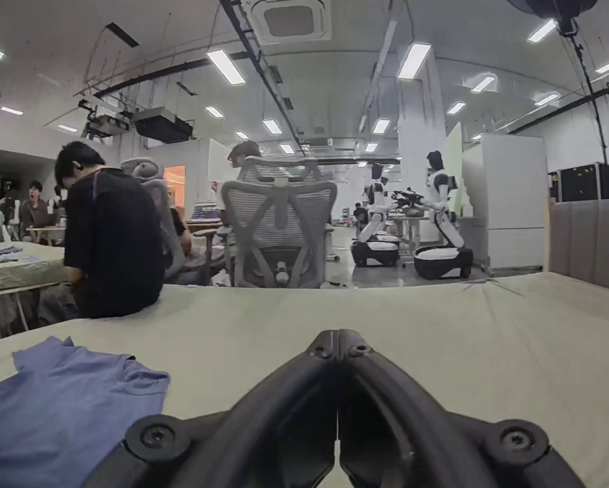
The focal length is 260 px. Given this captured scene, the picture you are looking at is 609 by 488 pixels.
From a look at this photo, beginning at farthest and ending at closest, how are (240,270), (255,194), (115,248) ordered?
1. (240,270)
2. (255,194)
3. (115,248)

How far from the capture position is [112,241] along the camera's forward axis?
0.715 m

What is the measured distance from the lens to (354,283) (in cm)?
288.5

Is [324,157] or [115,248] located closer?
[115,248]

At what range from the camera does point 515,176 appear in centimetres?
238.7

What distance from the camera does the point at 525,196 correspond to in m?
2.373

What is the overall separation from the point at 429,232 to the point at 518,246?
4.650 feet

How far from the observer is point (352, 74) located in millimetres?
5891

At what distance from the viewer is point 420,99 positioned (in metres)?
5.133

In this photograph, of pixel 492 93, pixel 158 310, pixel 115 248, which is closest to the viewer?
pixel 115 248

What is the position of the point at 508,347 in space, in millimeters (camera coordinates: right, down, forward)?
(452, 251, 440)

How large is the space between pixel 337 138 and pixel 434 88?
380.8 centimetres

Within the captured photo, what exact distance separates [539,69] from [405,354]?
8.471 meters

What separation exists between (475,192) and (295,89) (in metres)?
6.019

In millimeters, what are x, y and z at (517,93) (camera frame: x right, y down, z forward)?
(6162, -4361, 4925)

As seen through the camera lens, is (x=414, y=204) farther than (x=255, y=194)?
Yes

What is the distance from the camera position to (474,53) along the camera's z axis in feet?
13.941

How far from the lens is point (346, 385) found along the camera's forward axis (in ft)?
0.287

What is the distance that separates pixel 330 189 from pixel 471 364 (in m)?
0.885

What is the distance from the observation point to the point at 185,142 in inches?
257.26

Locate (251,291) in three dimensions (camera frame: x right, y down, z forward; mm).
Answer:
(-224, 199, 1079)

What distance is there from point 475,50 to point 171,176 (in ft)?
28.686
